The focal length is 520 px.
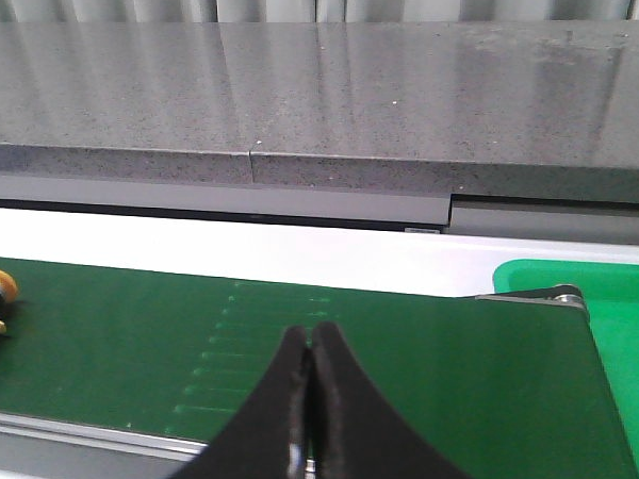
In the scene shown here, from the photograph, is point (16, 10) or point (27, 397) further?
point (16, 10)

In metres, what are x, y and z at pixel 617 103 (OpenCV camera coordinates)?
(0.371, -0.169, 0.661)

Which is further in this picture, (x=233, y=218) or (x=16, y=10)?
(x=16, y=10)

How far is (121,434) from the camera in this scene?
322mm

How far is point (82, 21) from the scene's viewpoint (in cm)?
120.4

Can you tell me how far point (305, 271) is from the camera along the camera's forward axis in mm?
553

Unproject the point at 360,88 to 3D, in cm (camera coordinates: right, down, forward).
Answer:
(5.8, -21.5, 74.4)

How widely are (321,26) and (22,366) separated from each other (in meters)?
0.91

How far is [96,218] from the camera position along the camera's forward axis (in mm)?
653

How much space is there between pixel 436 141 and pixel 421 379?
322mm

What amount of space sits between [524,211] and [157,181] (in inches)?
16.62

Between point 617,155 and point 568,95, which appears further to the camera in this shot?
point 568,95

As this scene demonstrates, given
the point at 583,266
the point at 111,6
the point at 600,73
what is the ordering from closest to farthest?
the point at 583,266 < the point at 600,73 < the point at 111,6

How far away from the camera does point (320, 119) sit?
649mm

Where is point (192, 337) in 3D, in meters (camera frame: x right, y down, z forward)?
(-0.092, 0.071, 0.380)

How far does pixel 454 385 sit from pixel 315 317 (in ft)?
0.36

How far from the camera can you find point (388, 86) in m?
0.74

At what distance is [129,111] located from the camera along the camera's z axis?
696mm

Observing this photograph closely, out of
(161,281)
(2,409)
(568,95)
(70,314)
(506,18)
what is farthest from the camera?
(506,18)

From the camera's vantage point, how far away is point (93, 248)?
600 mm

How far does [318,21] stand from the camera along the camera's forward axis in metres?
1.11

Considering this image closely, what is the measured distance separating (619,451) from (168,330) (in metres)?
0.29

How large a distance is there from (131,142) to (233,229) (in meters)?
0.16
